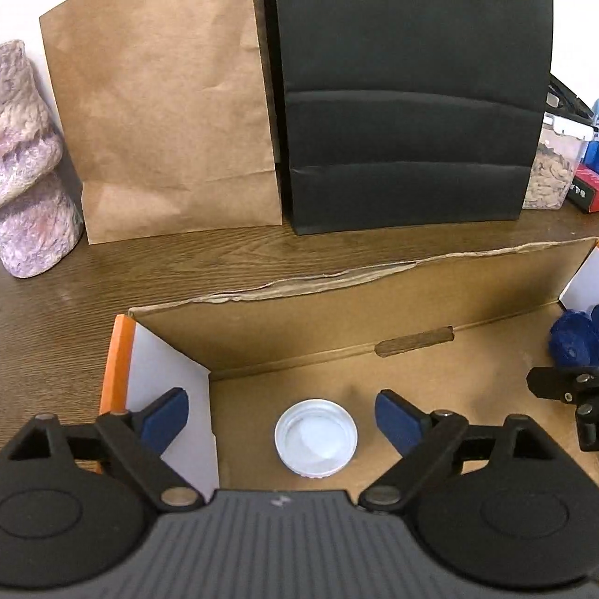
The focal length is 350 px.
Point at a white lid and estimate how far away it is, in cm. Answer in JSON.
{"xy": [316, 438], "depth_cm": 16.1}
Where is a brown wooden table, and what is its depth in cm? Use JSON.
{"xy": [29, 316], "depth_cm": 26.0}
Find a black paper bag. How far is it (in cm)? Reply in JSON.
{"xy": [410, 112], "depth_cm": 23.0}
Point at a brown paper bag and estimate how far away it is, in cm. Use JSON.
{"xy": [173, 116], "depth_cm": 24.8}
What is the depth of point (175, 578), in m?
0.04
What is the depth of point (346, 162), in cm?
26.0
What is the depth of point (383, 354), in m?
0.21
